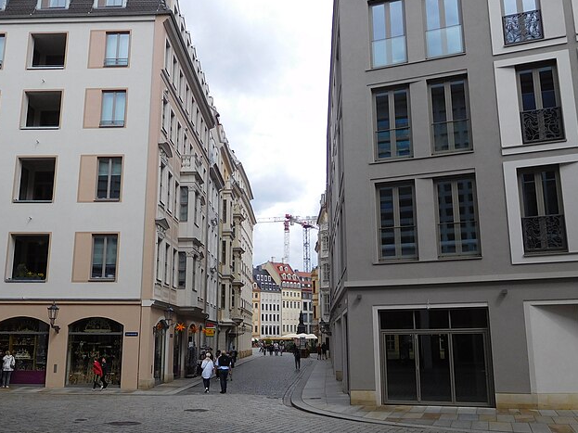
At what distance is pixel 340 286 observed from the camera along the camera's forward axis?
2634 cm

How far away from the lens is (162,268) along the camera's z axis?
2903 centimetres

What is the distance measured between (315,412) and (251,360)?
155 feet

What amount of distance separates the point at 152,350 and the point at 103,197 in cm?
759

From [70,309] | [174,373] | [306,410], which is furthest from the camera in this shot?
[174,373]

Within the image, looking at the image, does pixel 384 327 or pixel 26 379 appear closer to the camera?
pixel 384 327

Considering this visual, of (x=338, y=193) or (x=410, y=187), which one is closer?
(x=410, y=187)

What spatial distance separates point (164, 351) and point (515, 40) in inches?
838

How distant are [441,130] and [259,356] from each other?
62.9 metres

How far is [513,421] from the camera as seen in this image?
50.0 feet

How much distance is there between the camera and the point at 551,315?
17698 mm

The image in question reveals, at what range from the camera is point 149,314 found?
1031 inches

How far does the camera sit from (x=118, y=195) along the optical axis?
27.4m

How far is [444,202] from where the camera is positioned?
760 inches

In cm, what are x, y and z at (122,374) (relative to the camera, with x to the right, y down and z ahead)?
(-735, 698, 2541)

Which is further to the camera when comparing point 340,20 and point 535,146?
point 340,20

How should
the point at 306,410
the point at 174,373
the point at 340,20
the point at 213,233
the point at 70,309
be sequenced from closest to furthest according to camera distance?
1. the point at 306,410
2. the point at 340,20
3. the point at 70,309
4. the point at 174,373
5. the point at 213,233

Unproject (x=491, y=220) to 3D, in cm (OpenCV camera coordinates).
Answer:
(638, 12, 1849)

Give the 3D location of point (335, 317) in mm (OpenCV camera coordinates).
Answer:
(2831, 6187, 35452)

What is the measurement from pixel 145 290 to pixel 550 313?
55.3 feet

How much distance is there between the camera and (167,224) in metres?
29.1

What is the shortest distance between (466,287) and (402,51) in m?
8.58

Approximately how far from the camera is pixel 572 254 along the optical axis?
17.6 m
